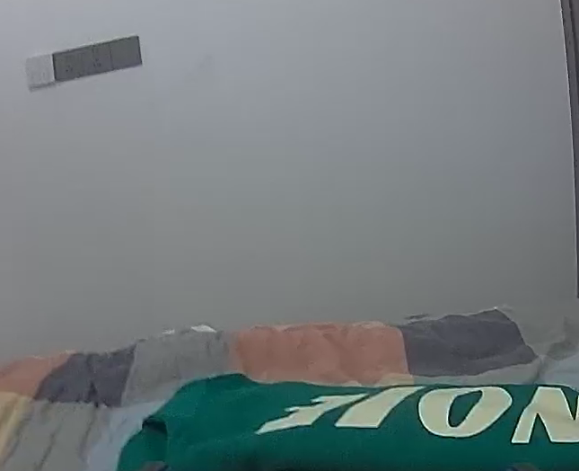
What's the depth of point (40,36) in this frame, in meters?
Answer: The camera is separated from point (40,36) by 1.79 meters.
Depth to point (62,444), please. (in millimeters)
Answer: Point (62,444) is at a depth of 682 millimeters.
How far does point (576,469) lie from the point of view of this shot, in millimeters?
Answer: In this image, the depth of point (576,469) is roughly 299 millimeters.
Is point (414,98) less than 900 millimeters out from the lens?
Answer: No
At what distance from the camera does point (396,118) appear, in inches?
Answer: Measured from the camera, point (396,118) is 74 inches away.
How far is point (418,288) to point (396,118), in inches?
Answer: Measured in 3D, the distance from point (418,288) to point (396,118) is 20 inches.
